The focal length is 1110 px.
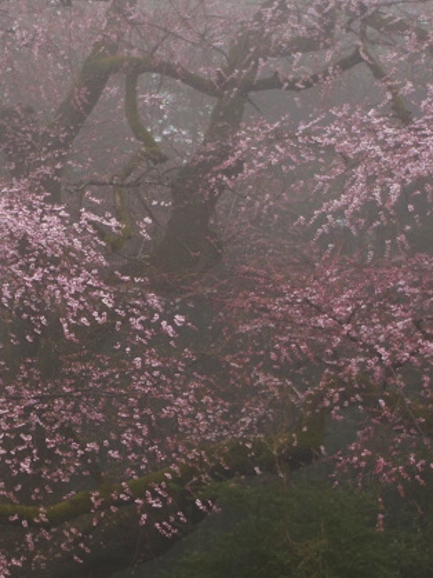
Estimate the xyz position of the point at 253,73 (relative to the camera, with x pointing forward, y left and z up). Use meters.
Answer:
(9.06, -0.30, 1.77)

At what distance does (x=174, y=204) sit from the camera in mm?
9683

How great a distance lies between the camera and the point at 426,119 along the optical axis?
7.66 meters

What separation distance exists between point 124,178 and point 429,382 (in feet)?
9.08

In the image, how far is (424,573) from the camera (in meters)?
8.28

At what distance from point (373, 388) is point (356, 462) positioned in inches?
27.7

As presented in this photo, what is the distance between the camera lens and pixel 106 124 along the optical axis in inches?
493

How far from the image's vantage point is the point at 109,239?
803cm

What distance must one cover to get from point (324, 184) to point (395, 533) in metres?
2.76

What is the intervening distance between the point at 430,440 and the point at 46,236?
2790 millimetres

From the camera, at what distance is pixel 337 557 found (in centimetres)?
731

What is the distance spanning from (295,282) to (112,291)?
1403 millimetres

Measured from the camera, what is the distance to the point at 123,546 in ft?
29.6

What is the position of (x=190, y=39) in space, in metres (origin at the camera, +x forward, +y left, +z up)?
(9.52, 0.21, 2.17)

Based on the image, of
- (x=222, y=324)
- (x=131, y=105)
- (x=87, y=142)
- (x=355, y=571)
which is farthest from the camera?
(x=87, y=142)

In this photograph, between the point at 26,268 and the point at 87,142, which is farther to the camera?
the point at 87,142

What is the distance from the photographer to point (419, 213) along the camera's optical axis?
1221 cm

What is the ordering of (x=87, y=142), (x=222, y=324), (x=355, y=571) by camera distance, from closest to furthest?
1. (x=355, y=571)
2. (x=222, y=324)
3. (x=87, y=142)

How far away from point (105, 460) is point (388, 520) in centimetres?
261

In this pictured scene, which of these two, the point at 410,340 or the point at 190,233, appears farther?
the point at 190,233

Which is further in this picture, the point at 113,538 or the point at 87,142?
the point at 87,142

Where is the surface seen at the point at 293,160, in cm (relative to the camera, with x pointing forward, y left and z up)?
(892, -61, 103)

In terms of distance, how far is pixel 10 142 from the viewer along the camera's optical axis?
30.7 ft
